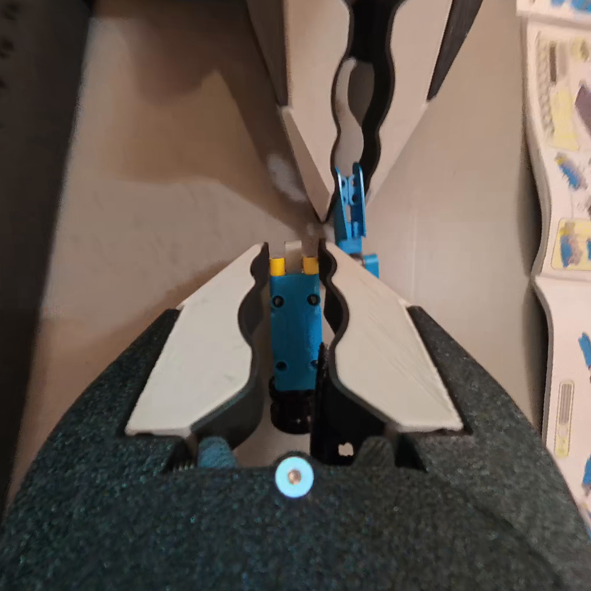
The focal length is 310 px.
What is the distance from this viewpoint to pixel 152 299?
182mm

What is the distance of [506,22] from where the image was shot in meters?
0.210

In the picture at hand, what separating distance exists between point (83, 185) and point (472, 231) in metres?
0.242

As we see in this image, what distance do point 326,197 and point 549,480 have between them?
133mm

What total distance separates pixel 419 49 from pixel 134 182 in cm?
16.2

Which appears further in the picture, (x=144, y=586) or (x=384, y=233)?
(x=384, y=233)

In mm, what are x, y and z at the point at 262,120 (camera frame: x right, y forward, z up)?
(-21, 192, 113)

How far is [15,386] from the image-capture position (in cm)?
16.6

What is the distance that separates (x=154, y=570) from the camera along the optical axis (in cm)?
4.5

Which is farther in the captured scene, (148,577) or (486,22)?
(486,22)

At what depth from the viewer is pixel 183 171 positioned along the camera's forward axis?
7.32 inches

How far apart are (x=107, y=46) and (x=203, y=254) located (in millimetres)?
141

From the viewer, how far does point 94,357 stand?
178 millimetres

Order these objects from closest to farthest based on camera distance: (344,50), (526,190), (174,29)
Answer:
1. (344,50)
2. (174,29)
3. (526,190)

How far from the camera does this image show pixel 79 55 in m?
0.176

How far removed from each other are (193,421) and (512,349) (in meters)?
0.210

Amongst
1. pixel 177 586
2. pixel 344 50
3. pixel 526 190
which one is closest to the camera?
pixel 177 586

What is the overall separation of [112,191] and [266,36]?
12.6 centimetres

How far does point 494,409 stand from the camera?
6.7cm

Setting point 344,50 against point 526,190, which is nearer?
point 344,50

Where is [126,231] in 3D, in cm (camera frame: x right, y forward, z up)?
(-9.8, 18.2, 3.9)

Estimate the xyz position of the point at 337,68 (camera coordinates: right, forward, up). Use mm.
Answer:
(17, 119, 91)

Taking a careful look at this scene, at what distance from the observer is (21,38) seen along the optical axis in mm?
159
